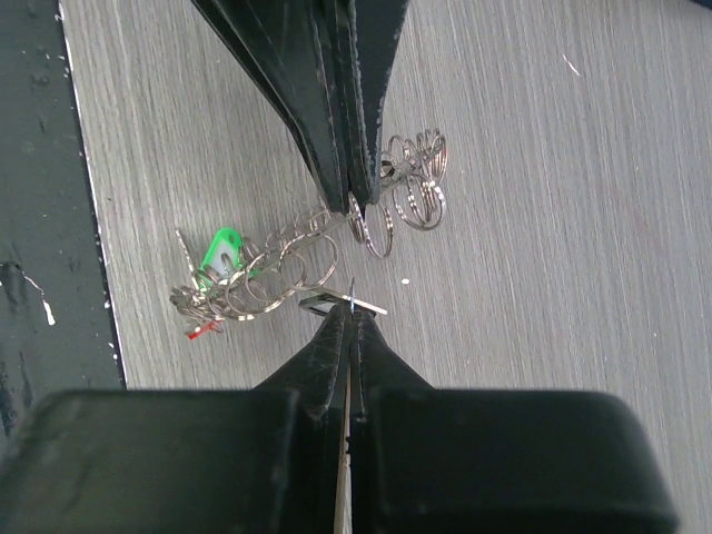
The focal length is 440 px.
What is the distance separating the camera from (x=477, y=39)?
0.34 metres

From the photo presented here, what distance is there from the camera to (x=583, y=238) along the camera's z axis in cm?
36.9

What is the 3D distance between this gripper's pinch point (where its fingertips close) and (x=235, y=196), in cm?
16.1

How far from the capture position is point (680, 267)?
1.331 feet

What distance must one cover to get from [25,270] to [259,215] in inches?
5.28

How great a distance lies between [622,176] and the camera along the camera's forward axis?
0.38 metres

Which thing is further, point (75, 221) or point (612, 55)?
point (612, 55)

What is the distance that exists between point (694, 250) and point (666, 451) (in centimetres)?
19.0

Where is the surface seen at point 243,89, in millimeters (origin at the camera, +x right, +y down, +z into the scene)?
(-74, -114, 279)

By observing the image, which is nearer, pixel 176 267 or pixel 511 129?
pixel 176 267

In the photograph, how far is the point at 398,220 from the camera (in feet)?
1.03

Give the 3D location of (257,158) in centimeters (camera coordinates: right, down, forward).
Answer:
(-6.5, -7.0, 28.2)

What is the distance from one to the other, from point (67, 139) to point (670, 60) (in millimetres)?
499

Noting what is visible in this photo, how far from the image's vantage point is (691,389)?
1.342 feet

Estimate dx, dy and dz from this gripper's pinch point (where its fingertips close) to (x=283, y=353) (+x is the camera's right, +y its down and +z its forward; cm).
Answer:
(-4.6, 3.9, 13.8)

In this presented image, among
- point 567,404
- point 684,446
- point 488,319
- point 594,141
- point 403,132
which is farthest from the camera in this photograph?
point 684,446

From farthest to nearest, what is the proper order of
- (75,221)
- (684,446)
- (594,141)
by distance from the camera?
1. (684,446)
2. (594,141)
3. (75,221)

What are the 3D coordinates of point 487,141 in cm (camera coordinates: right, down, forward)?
(10.2, -9.7, 33.9)

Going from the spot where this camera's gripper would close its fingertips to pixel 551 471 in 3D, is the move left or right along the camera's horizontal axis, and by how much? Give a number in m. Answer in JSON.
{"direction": "right", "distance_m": 0.016}

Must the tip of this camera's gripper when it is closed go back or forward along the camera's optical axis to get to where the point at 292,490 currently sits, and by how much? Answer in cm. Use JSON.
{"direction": "back", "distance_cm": 10.6}

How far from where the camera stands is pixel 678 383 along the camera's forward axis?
1.325ft

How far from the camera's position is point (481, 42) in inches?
13.28

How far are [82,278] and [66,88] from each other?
11.0 centimetres

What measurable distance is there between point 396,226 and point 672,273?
0.927ft

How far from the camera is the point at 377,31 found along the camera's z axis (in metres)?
0.09

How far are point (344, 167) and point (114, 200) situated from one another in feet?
0.64

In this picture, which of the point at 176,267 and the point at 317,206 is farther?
the point at 317,206
